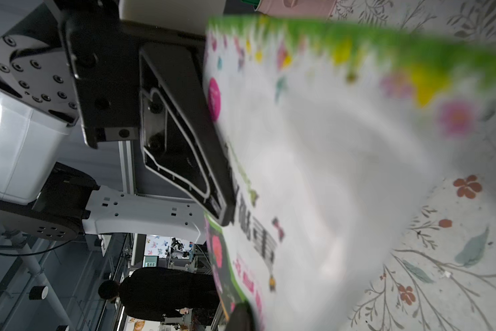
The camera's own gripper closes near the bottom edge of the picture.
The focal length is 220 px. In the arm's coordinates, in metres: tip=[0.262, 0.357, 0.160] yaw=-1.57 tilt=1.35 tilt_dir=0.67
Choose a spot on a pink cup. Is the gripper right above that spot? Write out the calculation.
Pink cup: pixel (317, 6)
Spot straight below the gripper: (487, 310)
Error right in the image ~ -0.072 m
Error up in the image ~ 0.393 m
Image right, in the arm's axes = (cos(yaw), sin(yaw)) = (cos(-1.57), sin(-1.57)) = (0.001, -1.000)
Image up, in the arm's axes = (-sin(yaw), cos(yaw)) = (1.000, 0.001)
Move = error right * image right + error up * image up = -0.072 * (0.001, -1.000) + 0.393 * (1.000, 0.001) = (0.393, 0.072) m
Goal = tip + move = (0.262, 0.357) + (0.393, 0.072) = (0.655, 0.429) m
Length of the move = sqrt(0.393**2 + 0.072**2) = 0.400 m
Lined up (within 0.02 m)? 0.400 >= 0.02, so no
